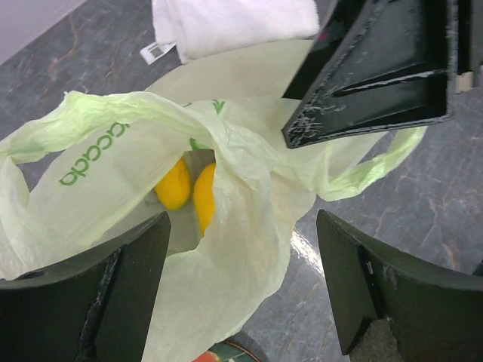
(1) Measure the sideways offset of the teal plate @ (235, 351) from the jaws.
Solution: About 11 millimetres to the left, I think.
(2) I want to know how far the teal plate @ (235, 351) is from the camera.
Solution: 370 millimetres from the camera.
